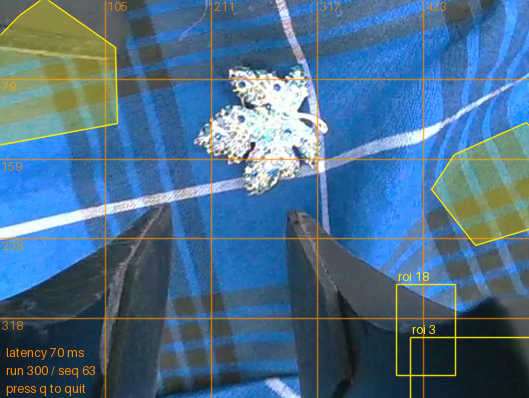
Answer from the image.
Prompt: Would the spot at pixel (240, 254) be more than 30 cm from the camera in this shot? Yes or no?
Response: No.

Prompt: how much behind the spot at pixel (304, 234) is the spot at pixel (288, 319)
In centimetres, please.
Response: 4.6 cm.

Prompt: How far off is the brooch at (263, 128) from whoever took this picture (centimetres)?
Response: 15.9 cm.

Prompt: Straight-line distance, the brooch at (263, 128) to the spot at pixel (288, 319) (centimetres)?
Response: 6.4 cm.

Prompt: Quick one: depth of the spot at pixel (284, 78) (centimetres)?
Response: 15.8 cm.

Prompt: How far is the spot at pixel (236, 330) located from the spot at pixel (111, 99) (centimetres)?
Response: 8.6 cm.

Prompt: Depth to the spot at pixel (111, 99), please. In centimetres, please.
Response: 15.4 cm.

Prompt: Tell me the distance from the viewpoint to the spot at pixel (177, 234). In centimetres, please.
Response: 16.1 cm.

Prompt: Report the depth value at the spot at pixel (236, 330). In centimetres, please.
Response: 16.9 cm.

